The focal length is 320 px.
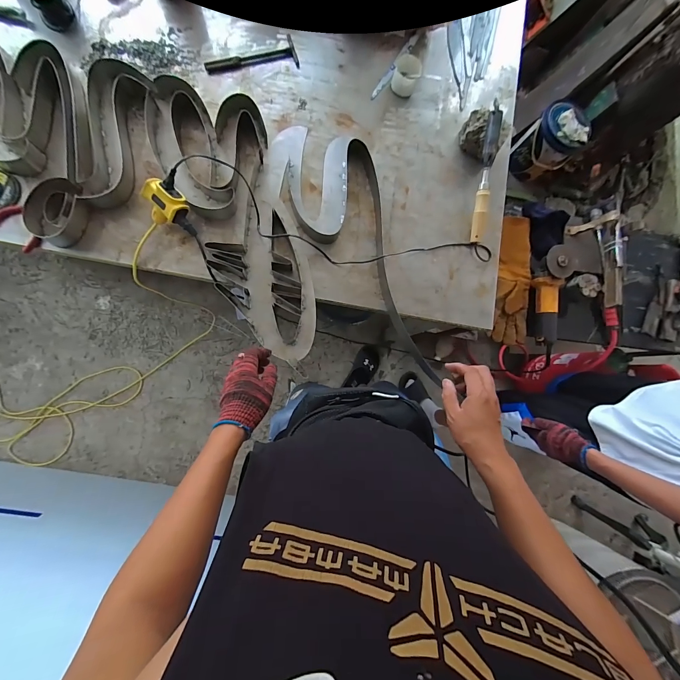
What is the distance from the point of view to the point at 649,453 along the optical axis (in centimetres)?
63.3

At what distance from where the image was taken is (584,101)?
4.349 ft

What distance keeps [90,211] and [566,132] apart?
1670 mm

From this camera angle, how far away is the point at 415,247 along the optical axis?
2.513 ft

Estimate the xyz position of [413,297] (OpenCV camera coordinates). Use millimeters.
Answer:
(178, -104, 770)

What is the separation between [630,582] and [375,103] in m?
1.746

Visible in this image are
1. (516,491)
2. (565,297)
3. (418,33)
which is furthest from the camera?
(565,297)

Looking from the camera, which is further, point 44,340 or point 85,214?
point 44,340

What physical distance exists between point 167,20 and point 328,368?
1211 millimetres

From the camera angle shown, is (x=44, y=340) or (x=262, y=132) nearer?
(x=262, y=132)

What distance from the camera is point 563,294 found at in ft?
3.460

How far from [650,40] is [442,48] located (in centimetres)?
92.6

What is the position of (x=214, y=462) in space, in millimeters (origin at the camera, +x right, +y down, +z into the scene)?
(-177, 173, 446)

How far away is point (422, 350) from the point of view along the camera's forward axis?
1.507m

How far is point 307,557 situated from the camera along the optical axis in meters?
0.216

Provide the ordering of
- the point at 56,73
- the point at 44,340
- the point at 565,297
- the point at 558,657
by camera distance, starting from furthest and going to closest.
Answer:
the point at 44,340 → the point at 565,297 → the point at 56,73 → the point at 558,657

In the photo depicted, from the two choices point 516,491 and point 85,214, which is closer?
point 516,491

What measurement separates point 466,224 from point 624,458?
619mm

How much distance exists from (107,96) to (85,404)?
1.168 meters

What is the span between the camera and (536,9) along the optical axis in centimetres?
133.0

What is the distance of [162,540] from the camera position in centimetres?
37.4

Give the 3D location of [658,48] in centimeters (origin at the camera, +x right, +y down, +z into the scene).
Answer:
(112.5, -103.2, 112.0)

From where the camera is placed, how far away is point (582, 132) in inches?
50.45
